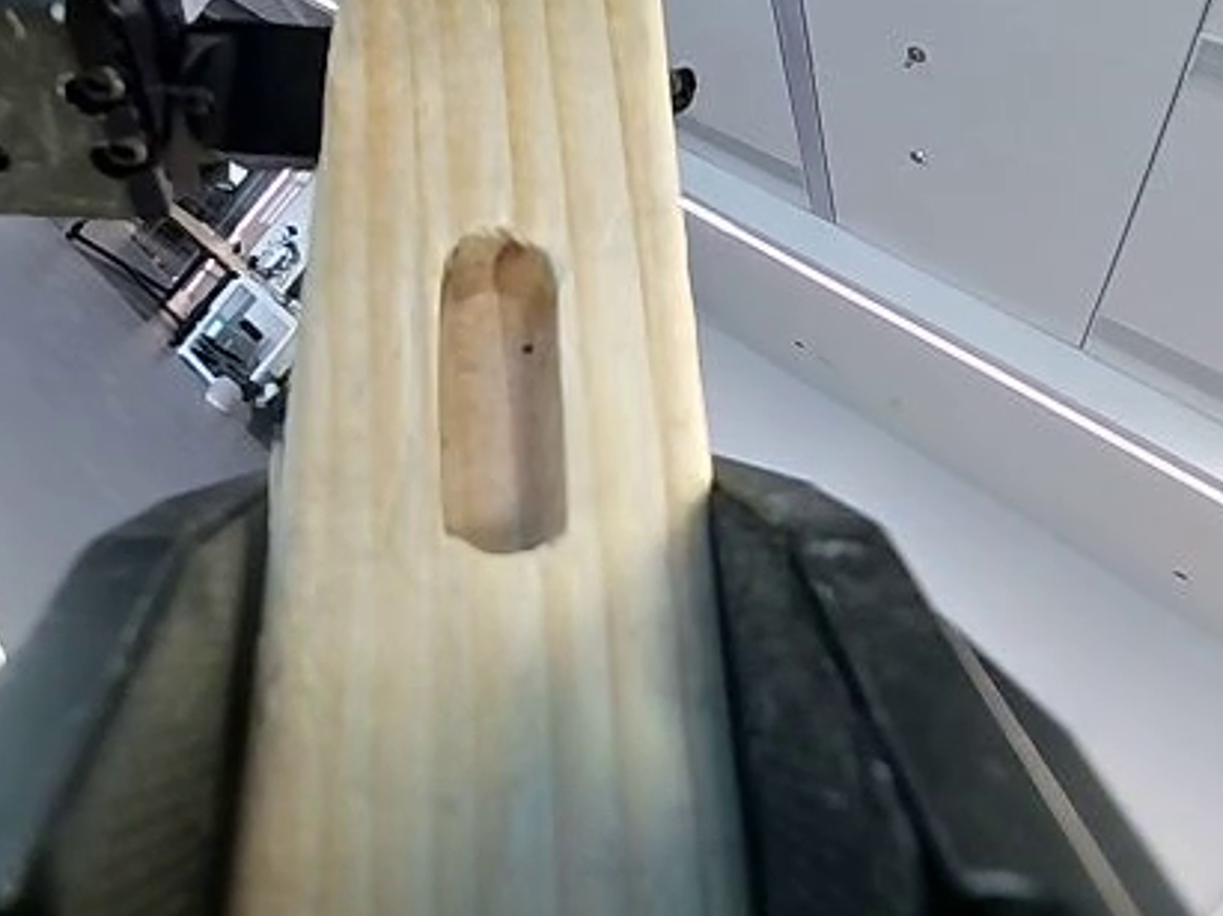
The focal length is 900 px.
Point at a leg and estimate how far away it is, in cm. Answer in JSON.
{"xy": [504, 385], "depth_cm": 9.4}
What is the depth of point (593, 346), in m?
0.09
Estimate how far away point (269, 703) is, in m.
0.07
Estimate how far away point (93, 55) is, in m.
0.10
